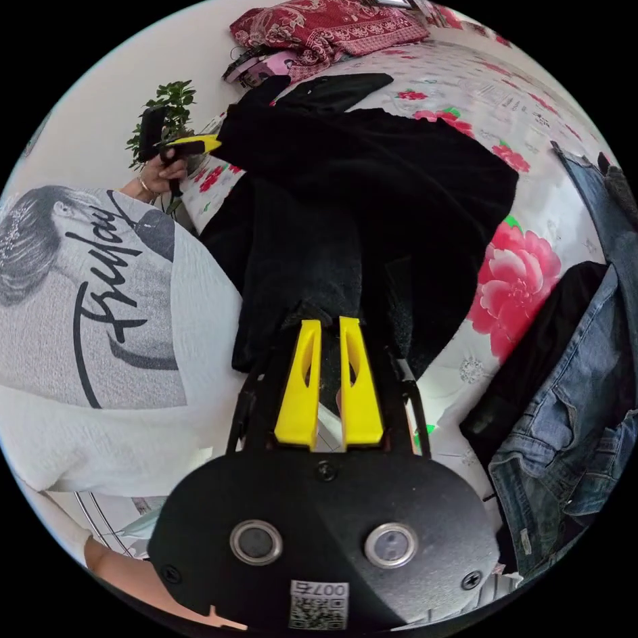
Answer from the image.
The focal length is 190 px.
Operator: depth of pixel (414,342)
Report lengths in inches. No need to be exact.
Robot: 8 in
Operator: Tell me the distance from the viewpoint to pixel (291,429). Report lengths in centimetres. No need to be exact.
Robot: 6 cm
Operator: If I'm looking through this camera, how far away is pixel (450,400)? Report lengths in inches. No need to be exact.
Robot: 7 in
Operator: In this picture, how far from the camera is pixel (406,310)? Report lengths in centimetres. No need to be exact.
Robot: 19 cm
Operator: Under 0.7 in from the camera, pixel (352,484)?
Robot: nope
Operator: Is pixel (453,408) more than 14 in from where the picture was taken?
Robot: nope
